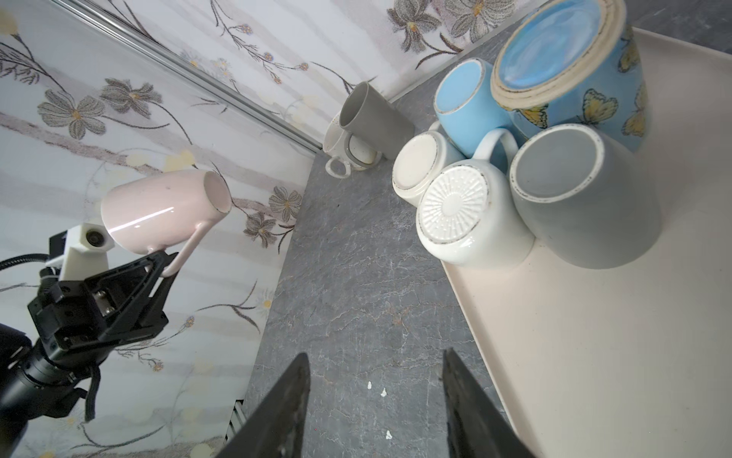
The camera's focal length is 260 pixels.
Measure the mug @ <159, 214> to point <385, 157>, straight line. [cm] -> 35.6 cm.
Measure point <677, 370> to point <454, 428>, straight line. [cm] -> 18.7 cm.
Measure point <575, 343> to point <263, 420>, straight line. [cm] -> 24.0 cm.
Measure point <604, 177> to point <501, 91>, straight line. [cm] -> 9.7 cm.
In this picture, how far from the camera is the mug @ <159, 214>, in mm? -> 275 mm.
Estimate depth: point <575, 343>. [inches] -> 8.1 in.
